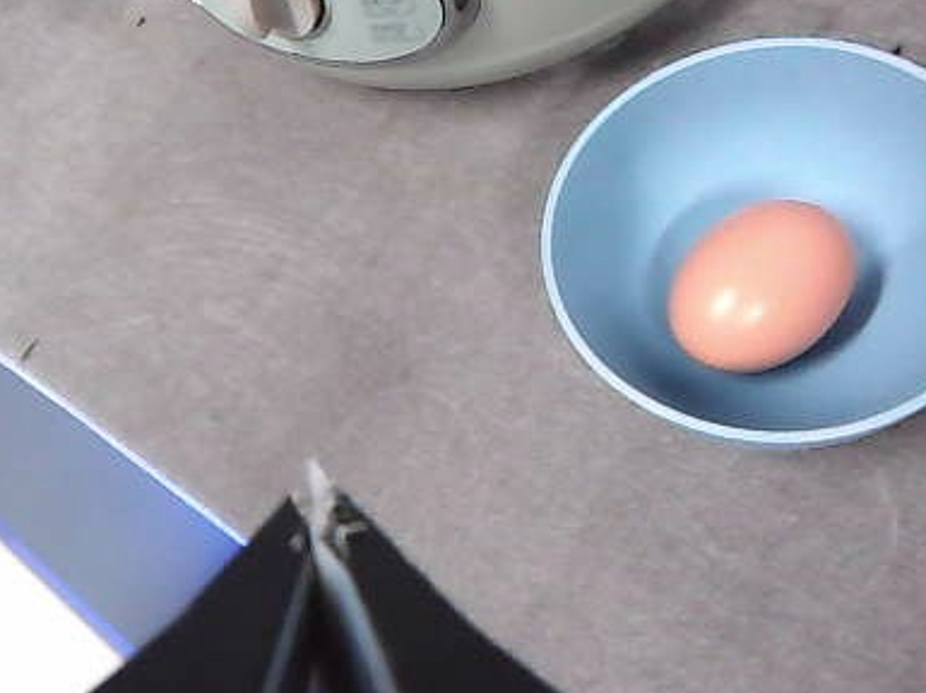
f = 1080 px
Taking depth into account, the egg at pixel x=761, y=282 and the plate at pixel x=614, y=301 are 4 cm apart.
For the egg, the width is 6 cm.
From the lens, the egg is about 31 cm away.
